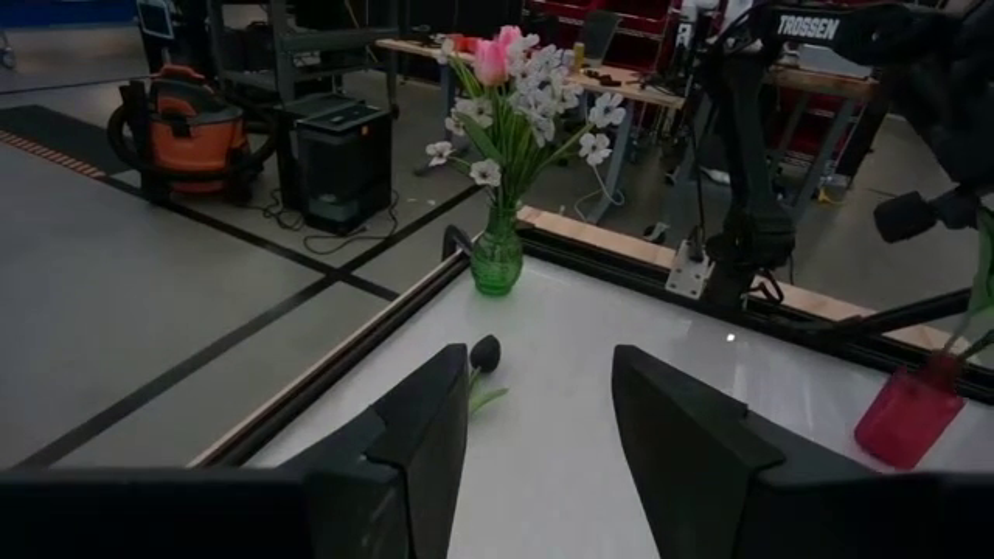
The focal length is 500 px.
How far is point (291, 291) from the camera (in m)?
2.100
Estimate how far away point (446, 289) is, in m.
0.722
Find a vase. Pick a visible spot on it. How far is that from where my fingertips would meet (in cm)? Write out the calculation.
Where the fingertips would meet: pixel (547, 372), depth ≈ 11.0 cm
Vase: pixel (499, 255), depth ≈ 68.6 cm
Ahead = object depth - fingertip depth = 68.6 - 11.0 = 57.6 cm
Right of the fingertips ≈ -1.1 cm
Down from the fingertips ≈ -5.8 cm
Total distance = √(ahead² + right² + down²) = √(57.6² + (-1.1)² + (-5.8)²) = 57.9 cm
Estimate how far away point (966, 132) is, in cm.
42.1
